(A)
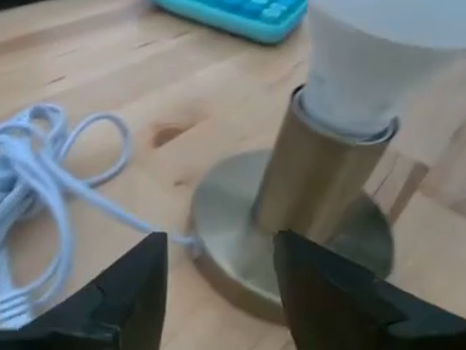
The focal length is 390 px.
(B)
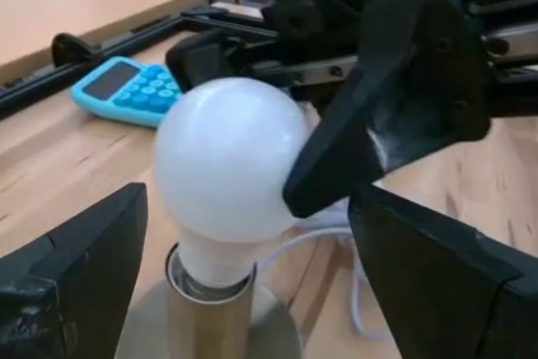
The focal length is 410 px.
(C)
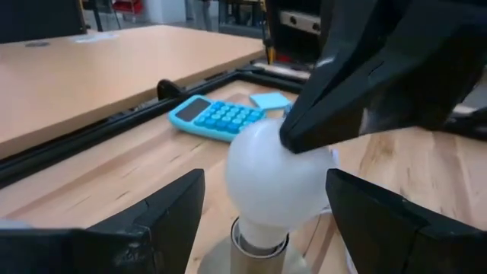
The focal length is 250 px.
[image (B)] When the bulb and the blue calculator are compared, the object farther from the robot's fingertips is the blue calculator.
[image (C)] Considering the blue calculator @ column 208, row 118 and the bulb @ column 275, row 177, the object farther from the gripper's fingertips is the blue calculator.
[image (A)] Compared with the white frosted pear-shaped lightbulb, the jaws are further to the left in the image.
